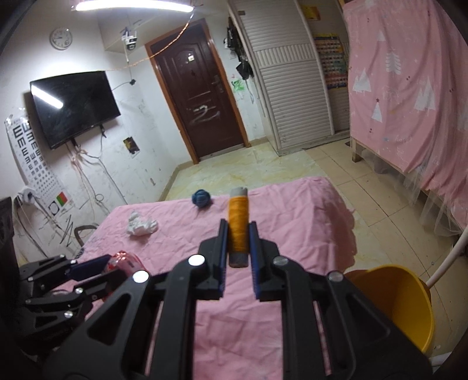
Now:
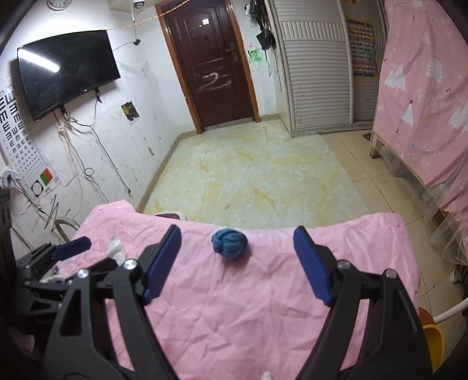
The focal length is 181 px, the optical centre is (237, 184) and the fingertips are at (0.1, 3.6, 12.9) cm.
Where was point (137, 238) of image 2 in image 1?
[149, 212]
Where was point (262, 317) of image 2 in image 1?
[215, 228]
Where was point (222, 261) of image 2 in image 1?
[197, 209]
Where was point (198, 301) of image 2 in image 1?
[183, 230]
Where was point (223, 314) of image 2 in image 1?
[195, 232]
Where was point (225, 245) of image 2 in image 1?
[197, 197]
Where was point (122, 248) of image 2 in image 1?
[139, 216]
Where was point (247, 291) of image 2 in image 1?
[209, 219]
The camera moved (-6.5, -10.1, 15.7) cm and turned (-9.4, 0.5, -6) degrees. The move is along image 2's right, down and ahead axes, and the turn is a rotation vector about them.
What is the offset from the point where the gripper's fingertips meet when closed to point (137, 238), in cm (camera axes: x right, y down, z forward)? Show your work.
In image 1: (149, 212)
Lens distortion: too large to triangulate
Depth by eye ~ 23.3 cm
Right of the camera ~ -15.0 cm
Down from the camera ~ 8.3 cm
From the fingertips = (right, down, depth) - fingertips = (-15.0, 8.3, 23.3) - (0.1, 3.6, 12.9) = (-15.1, 4.7, 10.4) cm
Between the fingers? no
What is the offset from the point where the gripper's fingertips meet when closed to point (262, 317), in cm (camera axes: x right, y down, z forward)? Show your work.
In image 1: (215, 228)
Lens distortion: too large to triangulate
Depth by eye ~ 13.0 cm
Right of the camera ~ 2.3 cm
Down from the camera ~ 12.2 cm
From the fingertips = (right, down, depth) - fingertips = (2.3, 12.2, 13.0) - (0.1, 3.6, 12.9) = (2.2, 8.6, 0.1) cm
Between the fingers? no
